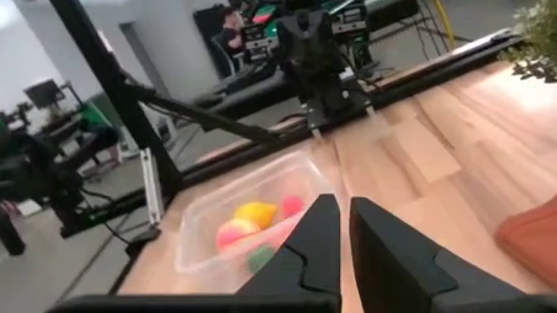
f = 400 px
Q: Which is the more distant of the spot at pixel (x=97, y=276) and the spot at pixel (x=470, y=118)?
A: The spot at pixel (x=97, y=276).
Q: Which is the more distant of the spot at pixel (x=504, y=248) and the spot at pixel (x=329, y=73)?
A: The spot at pixel (x=329, y=73).
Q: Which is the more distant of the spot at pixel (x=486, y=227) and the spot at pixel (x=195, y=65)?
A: The spot at pixel (x=195, y=65).
